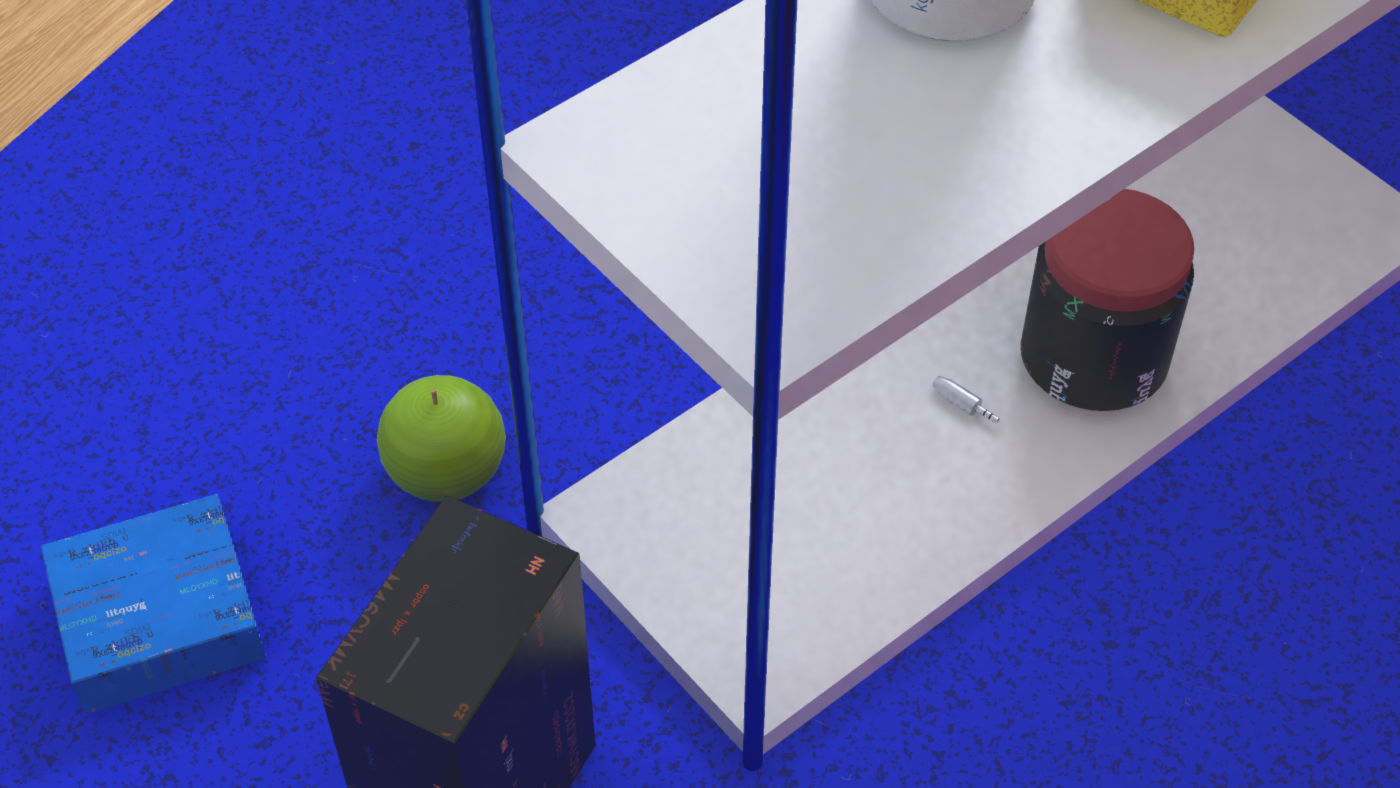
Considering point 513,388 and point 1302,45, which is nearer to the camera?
point 1302,45

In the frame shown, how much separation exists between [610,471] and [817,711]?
165mm

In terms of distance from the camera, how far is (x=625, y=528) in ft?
3.47

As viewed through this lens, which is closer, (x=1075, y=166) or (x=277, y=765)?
(x=1075, y=166)

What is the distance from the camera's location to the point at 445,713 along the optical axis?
32.57 inches

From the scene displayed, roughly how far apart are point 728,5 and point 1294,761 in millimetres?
582

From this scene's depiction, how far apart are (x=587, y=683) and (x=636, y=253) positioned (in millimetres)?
227

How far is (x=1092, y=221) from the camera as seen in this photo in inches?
41.54

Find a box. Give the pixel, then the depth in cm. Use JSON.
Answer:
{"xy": [151, 603], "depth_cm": 101.7}

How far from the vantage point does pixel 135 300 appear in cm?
117.2

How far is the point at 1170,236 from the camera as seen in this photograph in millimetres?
1049

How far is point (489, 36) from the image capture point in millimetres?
809

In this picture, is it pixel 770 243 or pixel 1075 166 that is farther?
pixel 1075 166

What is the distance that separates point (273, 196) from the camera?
1.22 meters

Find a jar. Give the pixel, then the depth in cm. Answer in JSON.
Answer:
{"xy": [1109, 303], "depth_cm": 103.4}

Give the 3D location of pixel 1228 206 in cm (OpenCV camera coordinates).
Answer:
(29.5, -10.5, 119.0)

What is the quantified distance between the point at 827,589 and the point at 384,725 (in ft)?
0.89

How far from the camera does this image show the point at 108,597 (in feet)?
3.34

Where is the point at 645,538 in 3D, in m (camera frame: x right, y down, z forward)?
(-0.027, 0.071, 1.055)
